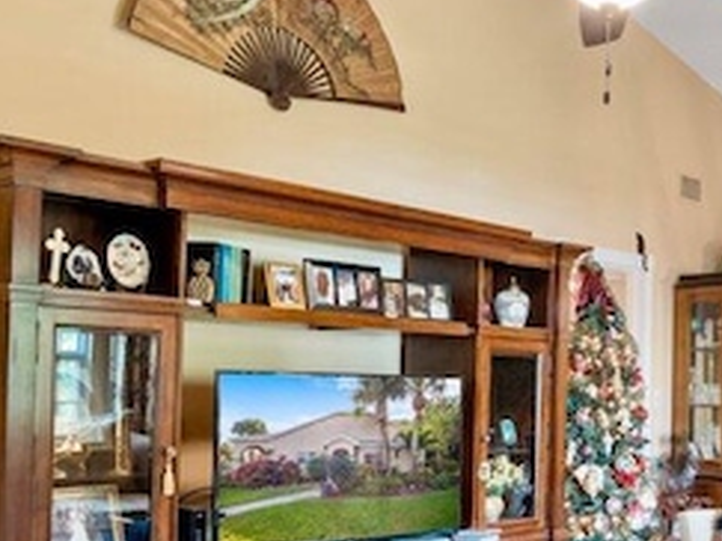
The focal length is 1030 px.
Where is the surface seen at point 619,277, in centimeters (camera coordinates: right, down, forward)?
(161, 3, 631)

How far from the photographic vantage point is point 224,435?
389 centimetres

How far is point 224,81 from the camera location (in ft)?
15.0

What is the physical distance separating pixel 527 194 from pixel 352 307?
1702 millimetres

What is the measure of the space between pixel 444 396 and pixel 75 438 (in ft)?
5.29

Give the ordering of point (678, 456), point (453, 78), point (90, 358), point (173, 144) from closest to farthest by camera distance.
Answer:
1. point (90, 358)
2. point (173, 144)
3. point (453, 78)
4. point (678, 456)

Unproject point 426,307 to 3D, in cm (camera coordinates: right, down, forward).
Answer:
(30, 17, 469)

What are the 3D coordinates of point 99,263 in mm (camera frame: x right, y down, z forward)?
(-857, -5, 3819)

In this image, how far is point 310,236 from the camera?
462 cm

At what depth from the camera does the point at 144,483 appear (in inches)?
146

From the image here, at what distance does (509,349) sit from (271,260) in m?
1.15

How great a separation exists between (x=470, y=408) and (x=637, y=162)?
96.6 inches

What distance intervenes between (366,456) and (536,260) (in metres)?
1.32

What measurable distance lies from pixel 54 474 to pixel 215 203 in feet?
3.48

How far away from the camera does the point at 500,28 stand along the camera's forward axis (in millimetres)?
5604

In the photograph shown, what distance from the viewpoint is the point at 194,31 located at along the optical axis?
4464 mm

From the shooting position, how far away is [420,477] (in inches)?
176

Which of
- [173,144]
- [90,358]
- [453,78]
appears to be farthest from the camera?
[453,78]

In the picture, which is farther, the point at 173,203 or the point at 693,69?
the point at 693,69

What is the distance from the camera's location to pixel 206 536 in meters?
3.77

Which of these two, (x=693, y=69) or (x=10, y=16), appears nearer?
(x=10, y=16)

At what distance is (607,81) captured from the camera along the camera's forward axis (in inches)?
242
